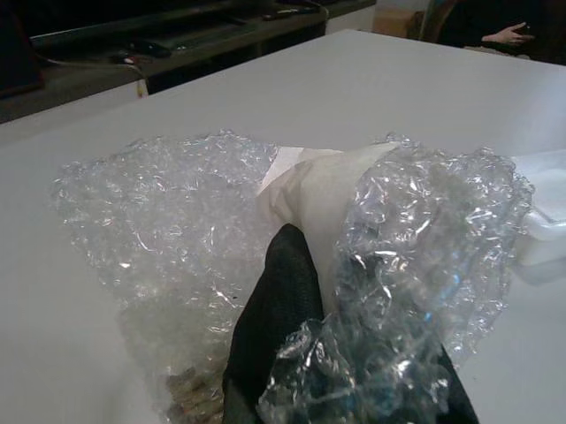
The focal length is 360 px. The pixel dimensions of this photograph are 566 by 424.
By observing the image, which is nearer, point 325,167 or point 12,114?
point 325,167

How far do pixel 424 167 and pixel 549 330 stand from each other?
241mm

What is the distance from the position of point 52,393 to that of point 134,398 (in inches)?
2.13

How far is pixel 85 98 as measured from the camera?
86.0cm

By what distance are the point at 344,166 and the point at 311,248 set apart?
0.79 inches

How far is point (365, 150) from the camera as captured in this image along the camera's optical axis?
3.32 inches

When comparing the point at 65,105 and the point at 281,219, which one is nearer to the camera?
the point at 281,219

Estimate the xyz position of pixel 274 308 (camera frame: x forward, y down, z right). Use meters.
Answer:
(0.067, 0.018, -0.002)

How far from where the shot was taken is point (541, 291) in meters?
0.27

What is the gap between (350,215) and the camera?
7.0 centimetres

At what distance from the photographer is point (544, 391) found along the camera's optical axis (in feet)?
0.70

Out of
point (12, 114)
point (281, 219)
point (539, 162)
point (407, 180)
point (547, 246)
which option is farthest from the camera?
point (12, 114)

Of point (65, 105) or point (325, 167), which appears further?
point (65, 105)

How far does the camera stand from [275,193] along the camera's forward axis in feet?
0.37

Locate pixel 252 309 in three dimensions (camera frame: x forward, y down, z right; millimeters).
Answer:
(72, 20, -7)

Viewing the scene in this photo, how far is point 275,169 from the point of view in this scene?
0.12 m

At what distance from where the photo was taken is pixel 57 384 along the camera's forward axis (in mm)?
213

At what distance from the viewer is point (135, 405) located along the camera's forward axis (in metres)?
0.20

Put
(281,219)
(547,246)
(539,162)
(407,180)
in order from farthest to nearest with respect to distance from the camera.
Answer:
(539,162)
(547,246)
(281,219)
(407,180)

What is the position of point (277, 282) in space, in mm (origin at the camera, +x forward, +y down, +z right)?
(70, 14, -2)

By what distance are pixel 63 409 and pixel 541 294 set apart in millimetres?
327
